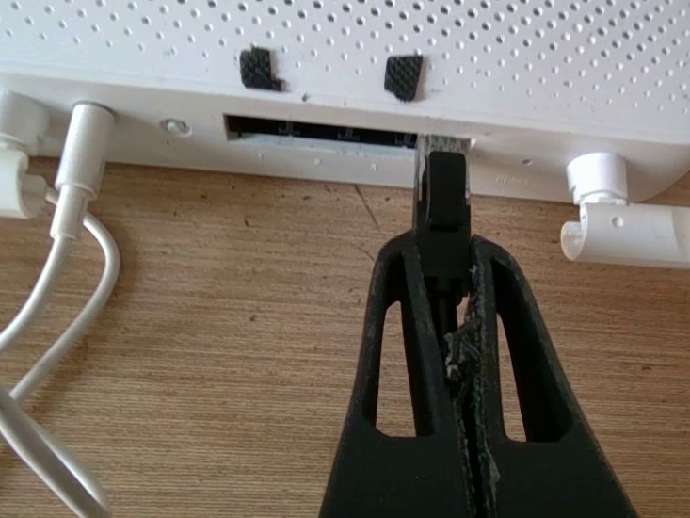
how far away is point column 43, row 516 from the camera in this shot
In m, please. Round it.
It's 0.14 m away.
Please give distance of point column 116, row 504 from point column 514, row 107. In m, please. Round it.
0.13 m or so.
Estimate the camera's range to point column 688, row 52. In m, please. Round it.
Its depth is about 0.16 m.
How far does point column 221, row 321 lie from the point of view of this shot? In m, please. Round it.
0.16 m.
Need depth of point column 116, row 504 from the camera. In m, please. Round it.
Looks like 0.14 m.
